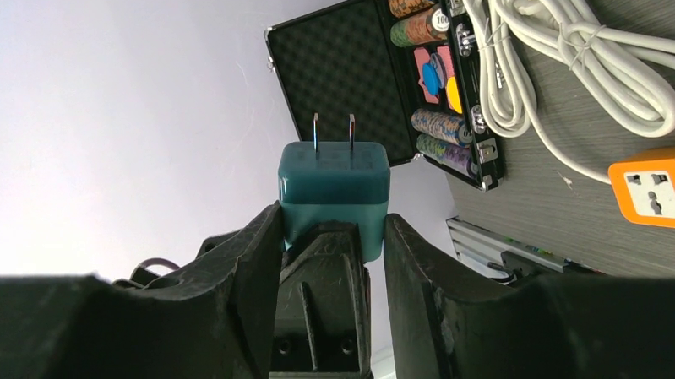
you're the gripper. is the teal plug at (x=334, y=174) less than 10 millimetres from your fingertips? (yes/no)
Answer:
no
